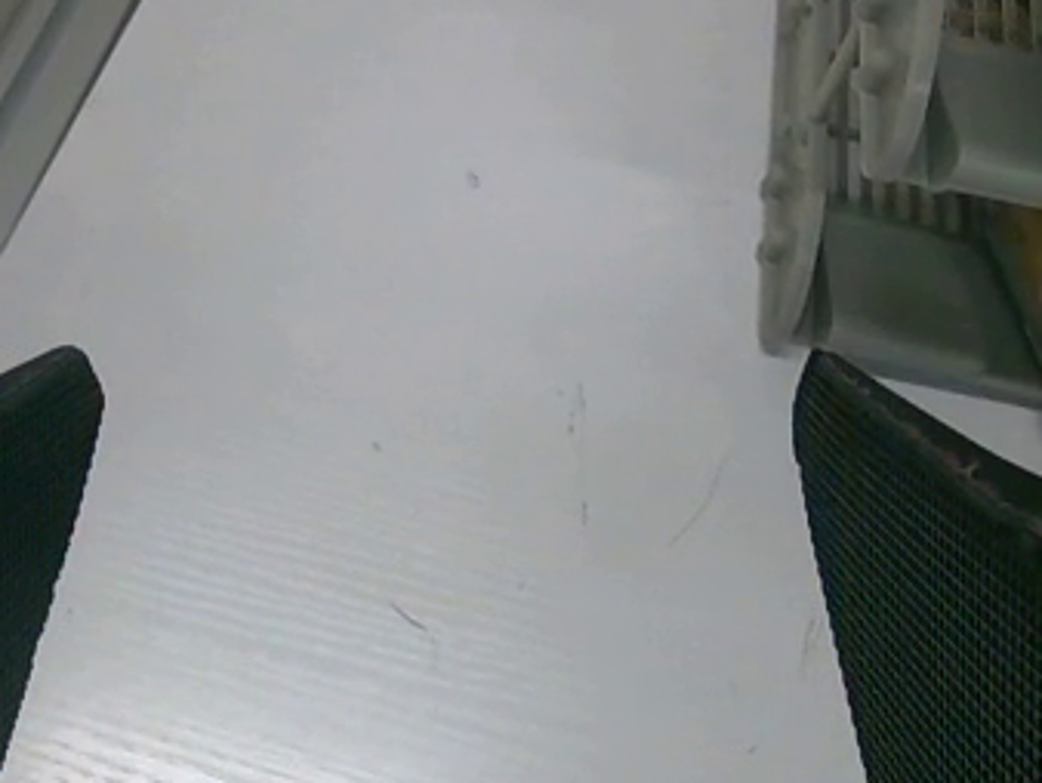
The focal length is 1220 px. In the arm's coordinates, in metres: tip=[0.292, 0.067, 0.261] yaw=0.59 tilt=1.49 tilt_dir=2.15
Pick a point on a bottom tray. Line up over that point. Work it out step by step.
Bottom tray: at (889, 294)
Going straight down, the gripper lands at: (379, 773)
Gap right in the image: about 0.177 m
Gap up in the image: about 0.168 m
Image right, in the arm's axes = (cos(yaw), sin(yaw)) = (cos(0.59), sin(0.59)) = (0.831, 0.556)
Image up, in the arm's axes = (-sin(yaw), cos(yaw)) = (-0.556, 0.831)
Move = gap right * image right + gap up * image up = 0.177 * (0.831, 0.556) + 0.168 * (-0.556, 0.831) = (0.054, 0.238) m
New position = tip + move = (0.292, 0.067) + (0.054, 0.238) = (0.346, 0.305) m
Length of the move = sqrt(0.054^2 + 0.238^2) = 0.244 m
Already lined up (within 0.02 m)? 0.244 >= 0.02, so no
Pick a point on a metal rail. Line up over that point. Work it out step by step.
Metal rail: at (41, 87)
Going straight down, the gripper lands at: (379, 773)
Gap right in the image: about -0.153 m
Gap up in the image: about 0.258 m
Image right, in the arm's axes = (cos(yaw), sin(yaw)) = (cos(0.59), sin(0.59)) = (0.831, 0.556)
Image up, in the arm's axes = (-sin(yaw), cos(yaw)) = (-0.556, 0.831)
Move = gap right * image right + gap up * image up = -0.153 * (0.831, 0.556) + 0.258 * (-0.556, 0.831) = (-0.271, 0.129) m
New position = tip + move = (0.292, 0.067) + (-0.271, 0.129) = (0.021, 0.196) m
Length of the move = sqrt((-0.271)^2 + 0.129^2) = 0.300 m
Already lined up (within 0.02 m)? 0.300 >= 0.02, so no
